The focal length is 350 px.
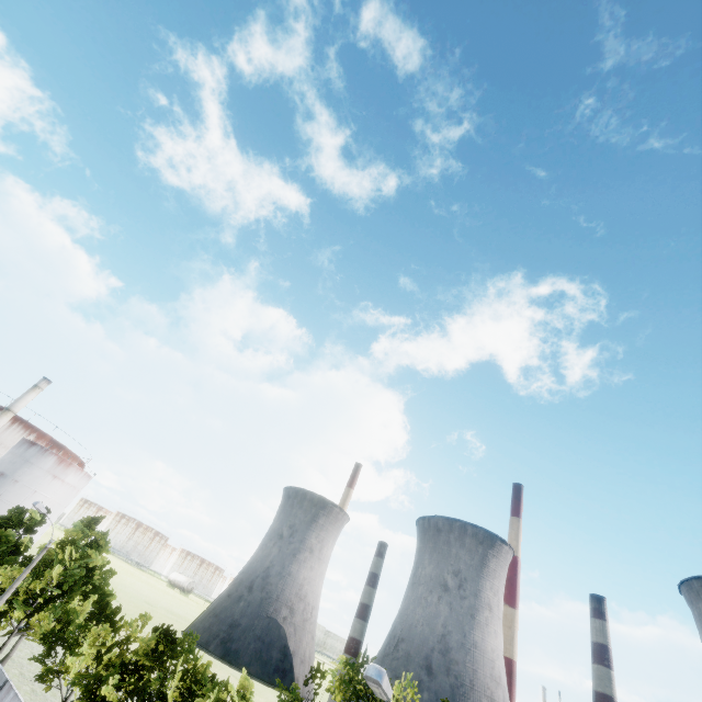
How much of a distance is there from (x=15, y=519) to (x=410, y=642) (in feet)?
240

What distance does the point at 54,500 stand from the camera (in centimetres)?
5775

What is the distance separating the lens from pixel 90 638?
20.0 m

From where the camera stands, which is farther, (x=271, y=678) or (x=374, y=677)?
(x=271, y=678)

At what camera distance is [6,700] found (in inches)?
637

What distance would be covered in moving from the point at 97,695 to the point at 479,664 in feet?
247

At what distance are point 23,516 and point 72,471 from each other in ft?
110

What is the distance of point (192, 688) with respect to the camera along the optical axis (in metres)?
18.5

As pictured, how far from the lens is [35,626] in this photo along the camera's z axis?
22891 millimetres

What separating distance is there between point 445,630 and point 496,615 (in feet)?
42.8

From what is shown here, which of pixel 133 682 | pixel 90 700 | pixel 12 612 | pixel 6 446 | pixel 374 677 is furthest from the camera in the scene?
pixel 6 446

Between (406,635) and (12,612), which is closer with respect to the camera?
(12,612)

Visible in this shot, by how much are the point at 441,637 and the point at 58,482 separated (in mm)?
76593

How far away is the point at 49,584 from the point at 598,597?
94021 mm

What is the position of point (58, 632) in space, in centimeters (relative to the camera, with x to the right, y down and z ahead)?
(-1746, 1681, 2097)

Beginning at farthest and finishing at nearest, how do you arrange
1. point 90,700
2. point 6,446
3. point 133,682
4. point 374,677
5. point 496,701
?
point 6,446, point 496,701, point 90,700, point 133,682, point 374,677

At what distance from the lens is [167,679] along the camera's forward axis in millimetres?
20828

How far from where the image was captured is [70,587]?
24062 millimetres

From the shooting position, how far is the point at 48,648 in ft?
65.0

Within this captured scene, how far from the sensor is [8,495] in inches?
2115

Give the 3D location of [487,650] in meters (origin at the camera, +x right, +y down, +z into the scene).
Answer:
(27.33, 60.04, 70.25)

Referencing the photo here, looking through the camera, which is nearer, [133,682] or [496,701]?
[133,682]

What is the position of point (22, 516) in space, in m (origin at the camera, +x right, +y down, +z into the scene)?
(-30.51, 15.33, 32.59)
